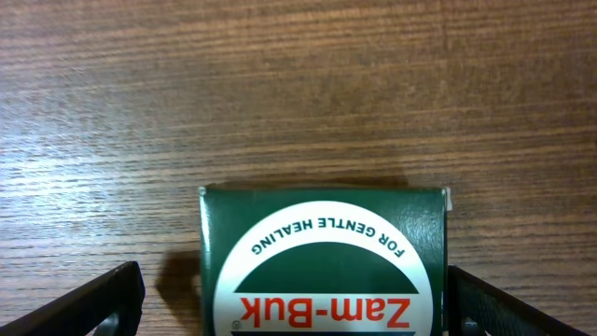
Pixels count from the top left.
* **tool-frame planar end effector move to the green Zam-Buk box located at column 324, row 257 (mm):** 8 to the right; 17 up
